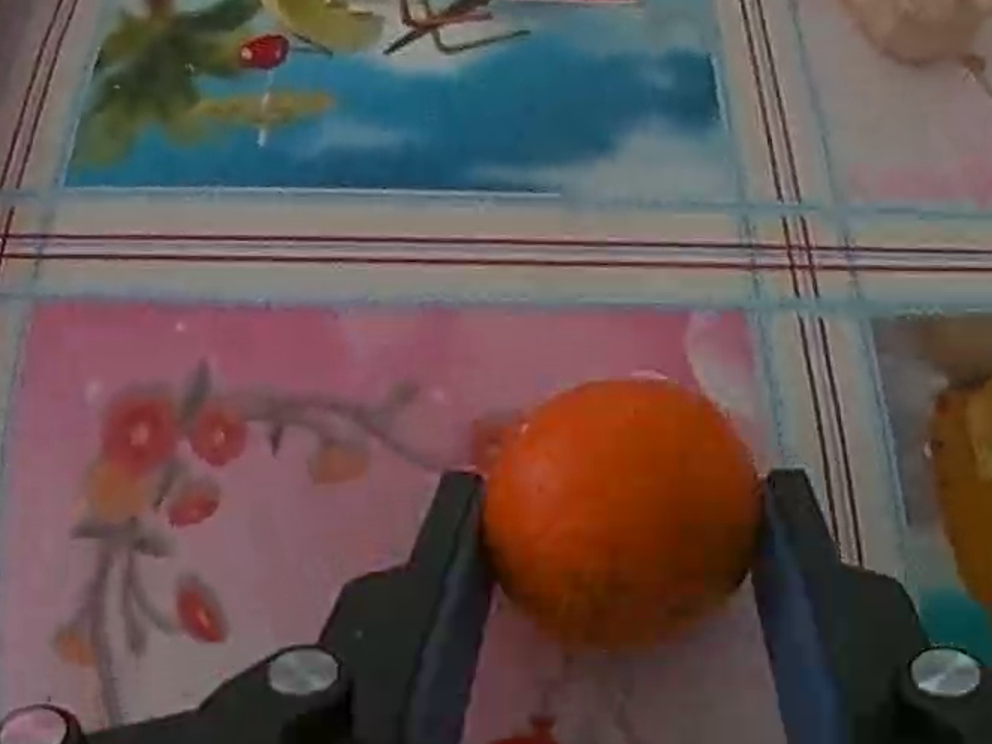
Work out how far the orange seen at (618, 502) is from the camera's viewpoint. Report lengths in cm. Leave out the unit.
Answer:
10.1
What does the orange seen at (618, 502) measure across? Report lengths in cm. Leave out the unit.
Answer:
3.3
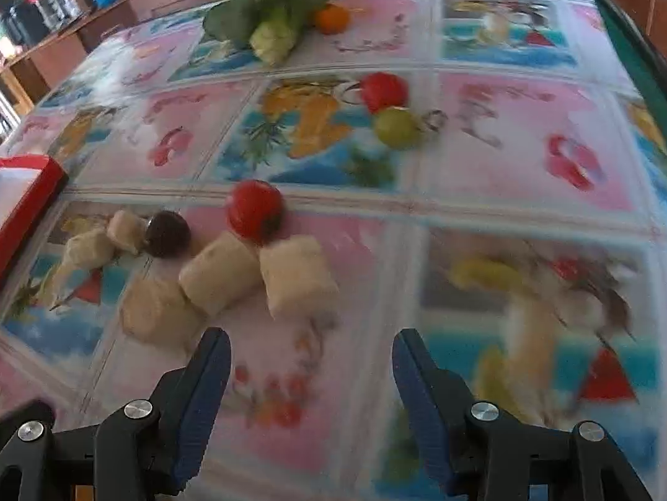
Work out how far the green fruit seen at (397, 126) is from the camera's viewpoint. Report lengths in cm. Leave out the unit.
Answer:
20.8
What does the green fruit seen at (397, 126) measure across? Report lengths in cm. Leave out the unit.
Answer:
2.7
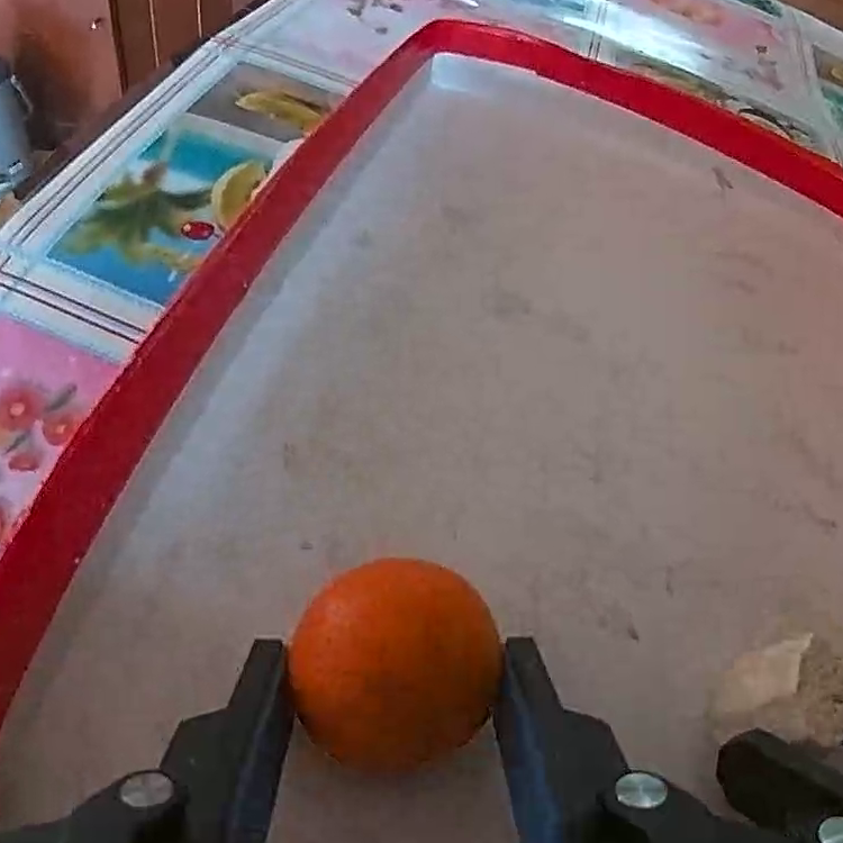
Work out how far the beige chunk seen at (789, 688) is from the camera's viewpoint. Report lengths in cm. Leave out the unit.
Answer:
11.1
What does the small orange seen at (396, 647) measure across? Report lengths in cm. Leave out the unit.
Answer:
3.5
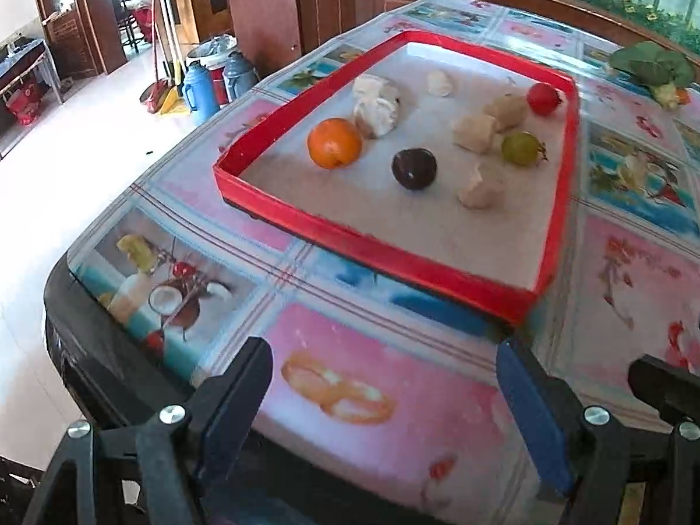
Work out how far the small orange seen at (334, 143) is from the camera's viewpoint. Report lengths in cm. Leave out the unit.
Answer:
21.7
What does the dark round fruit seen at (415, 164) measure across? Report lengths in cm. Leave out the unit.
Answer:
2.8
